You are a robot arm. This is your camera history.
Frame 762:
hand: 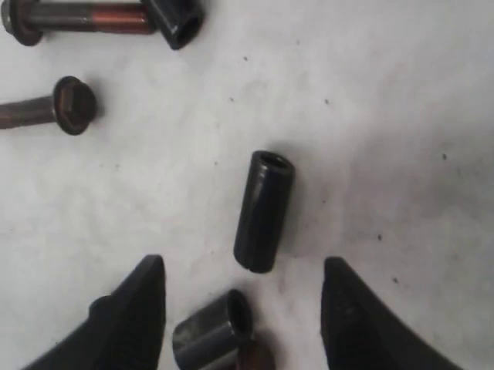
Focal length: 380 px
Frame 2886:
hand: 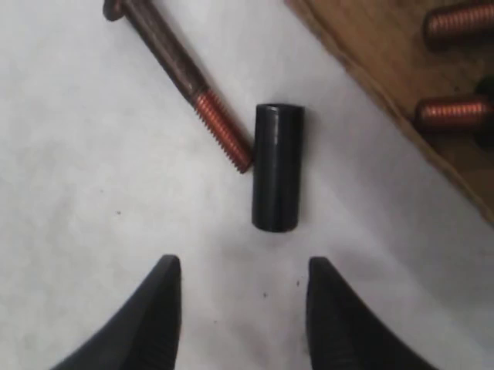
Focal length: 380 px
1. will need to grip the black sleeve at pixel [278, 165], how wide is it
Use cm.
about 1.6 cm
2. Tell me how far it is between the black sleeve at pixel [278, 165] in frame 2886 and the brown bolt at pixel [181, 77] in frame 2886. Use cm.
about 4.6 cm
